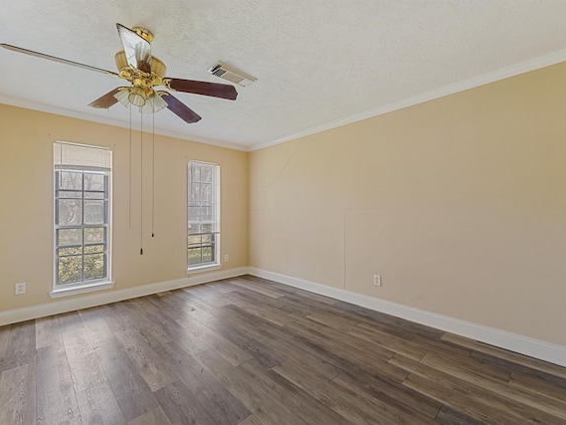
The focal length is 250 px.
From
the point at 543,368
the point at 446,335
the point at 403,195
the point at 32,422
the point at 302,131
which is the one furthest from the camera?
the point at 302,131

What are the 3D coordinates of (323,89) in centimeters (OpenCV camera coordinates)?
(45, -133, 267)

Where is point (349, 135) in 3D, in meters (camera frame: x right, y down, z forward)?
(0.95, -1.08, 3.50)

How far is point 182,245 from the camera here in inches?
174

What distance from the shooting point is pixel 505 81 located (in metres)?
2.26

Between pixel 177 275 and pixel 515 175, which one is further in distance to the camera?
pixel 177 275

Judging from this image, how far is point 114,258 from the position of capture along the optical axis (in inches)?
146

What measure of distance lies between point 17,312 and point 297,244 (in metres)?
3.63

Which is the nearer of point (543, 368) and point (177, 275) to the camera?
point (543, 368)

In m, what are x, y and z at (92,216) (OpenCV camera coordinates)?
(-2.70, 0.06, 3.64)

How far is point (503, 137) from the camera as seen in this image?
228cm

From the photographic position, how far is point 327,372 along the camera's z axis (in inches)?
78.5

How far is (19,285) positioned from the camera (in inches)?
121

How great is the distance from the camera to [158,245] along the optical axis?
414cm

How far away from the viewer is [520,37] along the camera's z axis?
6.04 feet

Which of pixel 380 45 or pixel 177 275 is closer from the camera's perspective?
pixel 380 45

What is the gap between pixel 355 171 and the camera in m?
3.43

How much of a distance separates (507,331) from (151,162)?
4922mm

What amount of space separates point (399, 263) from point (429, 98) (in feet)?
6.32

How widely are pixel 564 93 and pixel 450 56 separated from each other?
98 centimetres

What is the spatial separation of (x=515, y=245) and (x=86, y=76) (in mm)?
4345

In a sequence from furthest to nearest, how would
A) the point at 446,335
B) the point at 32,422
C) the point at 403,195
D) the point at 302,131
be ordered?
the point at 302,131
the point at 403,195
the point at 446,335
the point at 32,422

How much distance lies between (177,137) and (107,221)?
66.2 inches
